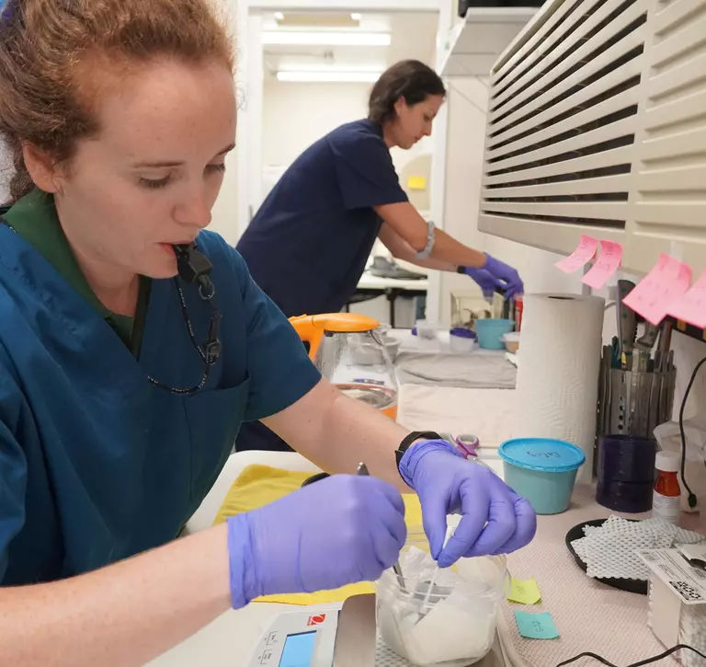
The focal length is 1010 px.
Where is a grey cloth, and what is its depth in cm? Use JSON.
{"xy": [457, 370], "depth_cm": 205.3}
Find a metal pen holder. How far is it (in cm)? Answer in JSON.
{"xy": [633, 399], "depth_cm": 144.0}
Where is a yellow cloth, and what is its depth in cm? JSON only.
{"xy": [278, 488], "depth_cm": 139.2}
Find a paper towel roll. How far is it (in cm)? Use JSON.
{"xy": [560, 370], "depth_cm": 145.2}
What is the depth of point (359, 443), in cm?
127.5
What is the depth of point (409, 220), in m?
2.161
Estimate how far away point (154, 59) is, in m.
1.024
